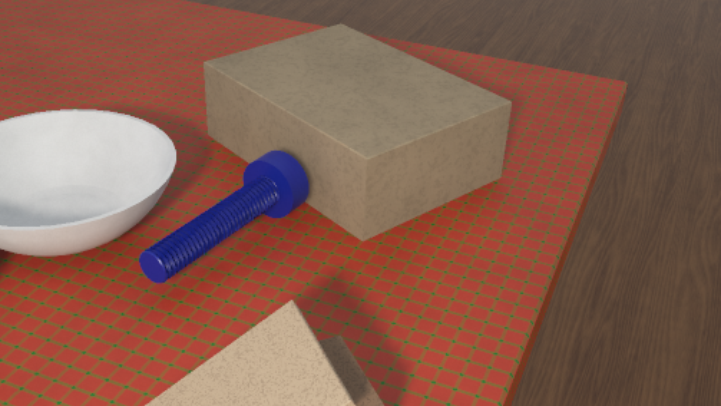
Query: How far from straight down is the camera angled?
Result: 58°
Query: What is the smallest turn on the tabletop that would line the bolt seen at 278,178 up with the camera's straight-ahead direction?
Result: 32°
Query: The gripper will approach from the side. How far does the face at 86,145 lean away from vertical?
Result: 36°
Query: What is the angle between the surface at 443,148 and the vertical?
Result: 0°
